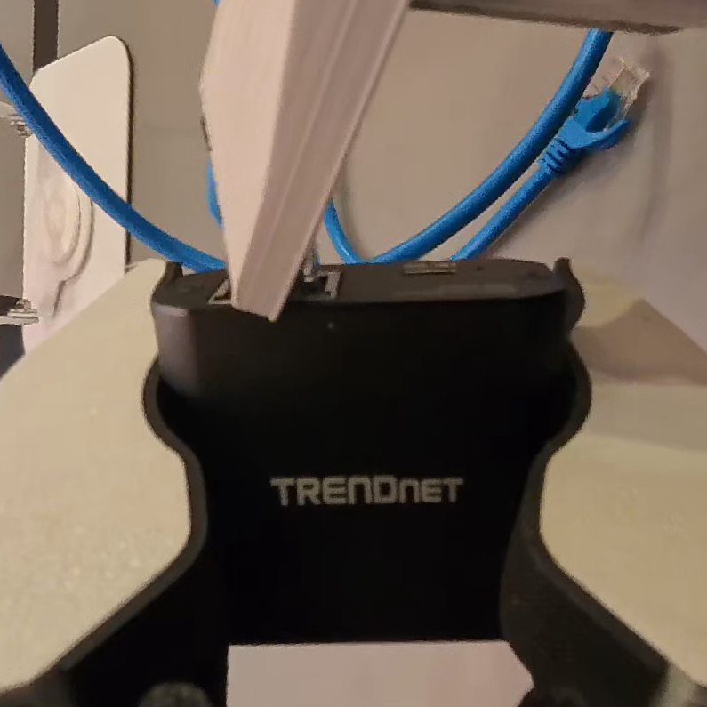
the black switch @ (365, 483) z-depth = 0.095 meters
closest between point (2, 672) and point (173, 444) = point (2, 672)
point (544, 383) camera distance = 0.091 meters
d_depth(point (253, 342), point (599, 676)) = 0.023 meters
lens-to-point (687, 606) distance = 0.067 meters
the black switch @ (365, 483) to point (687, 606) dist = 0.041 meters
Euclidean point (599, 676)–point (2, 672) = 0.053 meters
